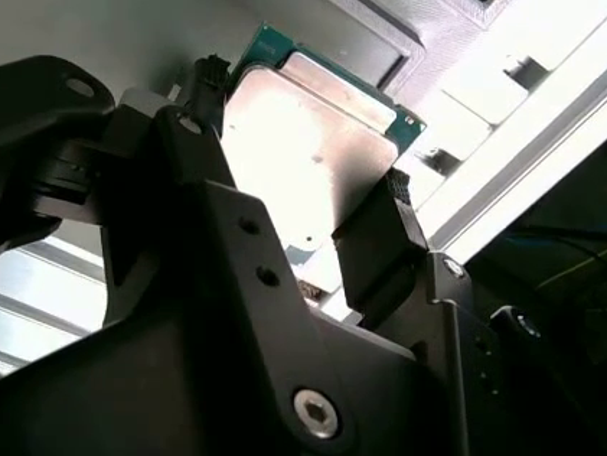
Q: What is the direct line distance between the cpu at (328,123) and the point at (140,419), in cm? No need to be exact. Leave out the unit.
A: 10
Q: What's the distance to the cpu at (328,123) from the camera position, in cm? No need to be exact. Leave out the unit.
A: 15
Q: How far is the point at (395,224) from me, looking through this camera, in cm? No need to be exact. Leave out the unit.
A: 15
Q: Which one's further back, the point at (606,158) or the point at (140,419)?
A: point at (606,158)
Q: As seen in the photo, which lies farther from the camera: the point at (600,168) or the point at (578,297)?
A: point at (578,297)
